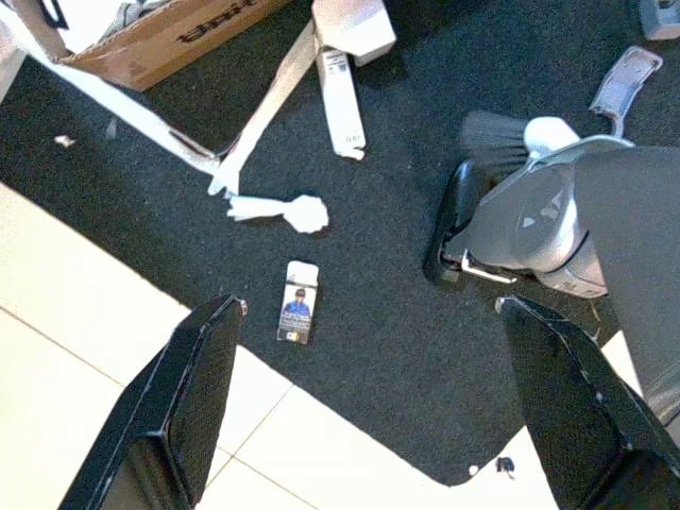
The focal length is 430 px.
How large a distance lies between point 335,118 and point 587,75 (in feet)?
1.184

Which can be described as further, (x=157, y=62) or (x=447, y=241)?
(x=447, y=241)

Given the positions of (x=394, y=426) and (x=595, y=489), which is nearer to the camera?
(x=595, y=489)

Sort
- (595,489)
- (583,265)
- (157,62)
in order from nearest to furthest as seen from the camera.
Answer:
(595,489) < (583,265) < (157,62)

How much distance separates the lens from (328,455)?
720 millimetres

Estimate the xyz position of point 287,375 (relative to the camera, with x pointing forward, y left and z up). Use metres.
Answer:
(0.686, 0.095, -0.205)

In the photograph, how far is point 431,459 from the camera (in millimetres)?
722

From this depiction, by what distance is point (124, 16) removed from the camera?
0.433 m

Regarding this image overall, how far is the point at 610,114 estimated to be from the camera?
60.4cm

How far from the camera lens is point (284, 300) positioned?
2.084 feet

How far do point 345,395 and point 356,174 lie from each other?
357 millimetres

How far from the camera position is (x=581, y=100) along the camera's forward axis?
605mm

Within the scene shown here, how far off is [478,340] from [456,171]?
0.889ft

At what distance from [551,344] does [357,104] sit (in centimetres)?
55.6

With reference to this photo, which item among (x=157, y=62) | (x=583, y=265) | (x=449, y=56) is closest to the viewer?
(x=583, y=265)

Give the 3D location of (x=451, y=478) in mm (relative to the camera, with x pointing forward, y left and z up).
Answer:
(731, -182, -400)

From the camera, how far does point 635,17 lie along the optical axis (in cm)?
58.2

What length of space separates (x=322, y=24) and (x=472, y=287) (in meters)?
0.425

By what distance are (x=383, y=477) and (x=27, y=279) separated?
66.2 centimetres

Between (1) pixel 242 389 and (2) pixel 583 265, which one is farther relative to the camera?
(1) pixel 242 389

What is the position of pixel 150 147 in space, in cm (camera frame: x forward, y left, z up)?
(60.1, 27.8, 14.4)

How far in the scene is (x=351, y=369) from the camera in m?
0.684

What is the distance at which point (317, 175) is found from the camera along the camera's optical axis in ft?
2.022
